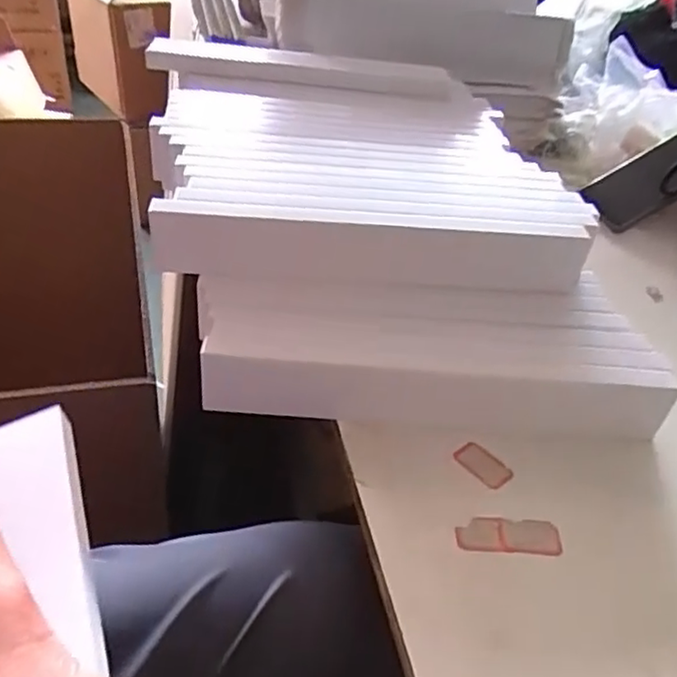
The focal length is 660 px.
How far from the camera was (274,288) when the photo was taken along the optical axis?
478mm

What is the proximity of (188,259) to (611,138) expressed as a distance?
554 mm

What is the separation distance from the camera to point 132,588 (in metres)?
0.41

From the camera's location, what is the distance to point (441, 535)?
1.262ft

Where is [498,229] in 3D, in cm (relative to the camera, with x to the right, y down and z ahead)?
(11.3, -7.7, 46.4)

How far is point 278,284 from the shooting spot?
47.8cm

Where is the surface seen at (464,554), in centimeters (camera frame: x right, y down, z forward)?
(7.2, 12.3, 37.6)

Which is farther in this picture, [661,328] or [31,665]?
[661,328]

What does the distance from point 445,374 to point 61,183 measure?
86.7cm

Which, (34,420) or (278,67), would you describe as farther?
(278,67)

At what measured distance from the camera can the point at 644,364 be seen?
0.44 metres

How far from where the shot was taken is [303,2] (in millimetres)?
708

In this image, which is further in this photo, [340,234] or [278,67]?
[278,67]

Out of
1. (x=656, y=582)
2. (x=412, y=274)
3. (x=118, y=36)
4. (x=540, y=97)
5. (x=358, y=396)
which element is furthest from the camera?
(x=118, y=36)

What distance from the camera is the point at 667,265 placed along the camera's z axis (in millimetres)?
645

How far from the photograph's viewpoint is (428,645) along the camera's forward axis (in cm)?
33.6

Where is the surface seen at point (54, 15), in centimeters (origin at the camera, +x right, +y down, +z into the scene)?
(-96.1, -109.5, 220.6)

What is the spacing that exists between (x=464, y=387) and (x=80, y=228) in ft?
2.87

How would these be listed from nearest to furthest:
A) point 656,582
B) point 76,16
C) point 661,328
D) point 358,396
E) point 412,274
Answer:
point 656,582, point 358,396, point 412,274, point 661,328, point 76,16

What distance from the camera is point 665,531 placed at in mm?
395

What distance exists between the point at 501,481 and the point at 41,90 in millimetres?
2314

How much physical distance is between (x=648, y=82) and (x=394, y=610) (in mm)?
706

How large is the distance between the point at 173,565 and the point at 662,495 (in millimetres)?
311
